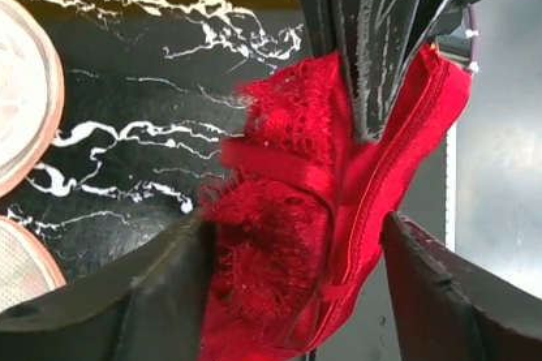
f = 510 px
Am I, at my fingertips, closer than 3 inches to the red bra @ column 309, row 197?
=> Yes.
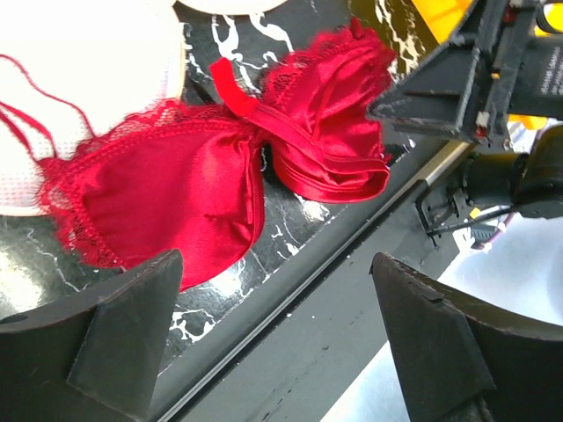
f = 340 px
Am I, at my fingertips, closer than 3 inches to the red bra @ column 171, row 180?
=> No.
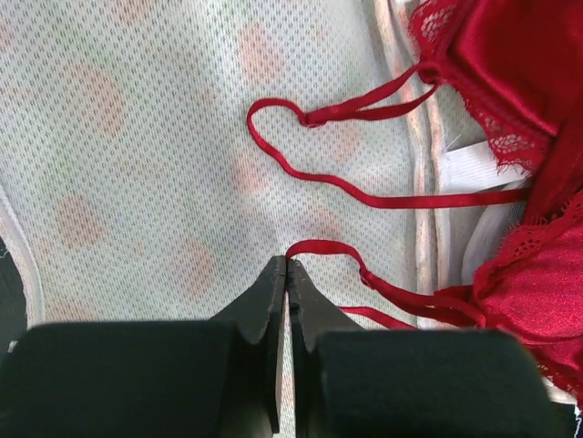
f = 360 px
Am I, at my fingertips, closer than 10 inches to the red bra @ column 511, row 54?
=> Yes.
